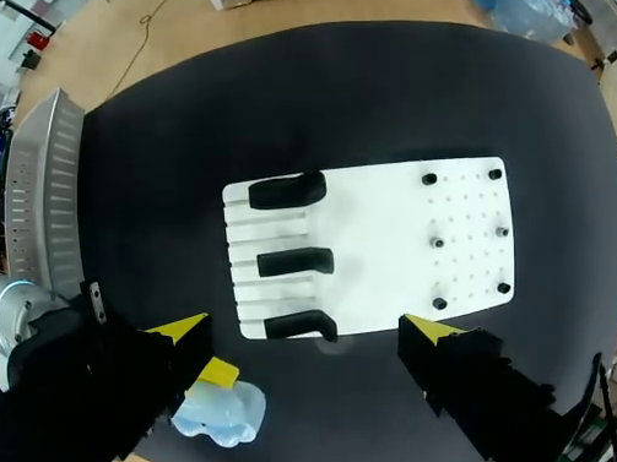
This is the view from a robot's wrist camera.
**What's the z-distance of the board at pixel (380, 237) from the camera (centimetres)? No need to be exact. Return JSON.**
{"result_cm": 23}

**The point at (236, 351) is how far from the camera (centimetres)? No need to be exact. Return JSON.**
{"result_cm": 25}

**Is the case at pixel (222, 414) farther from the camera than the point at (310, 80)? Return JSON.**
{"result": false}

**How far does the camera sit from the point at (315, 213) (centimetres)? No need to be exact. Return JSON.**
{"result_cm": 23}

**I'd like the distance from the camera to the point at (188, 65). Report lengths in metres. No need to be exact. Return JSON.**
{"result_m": 0.25}

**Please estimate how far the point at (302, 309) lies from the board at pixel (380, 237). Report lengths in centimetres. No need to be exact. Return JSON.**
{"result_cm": 10}

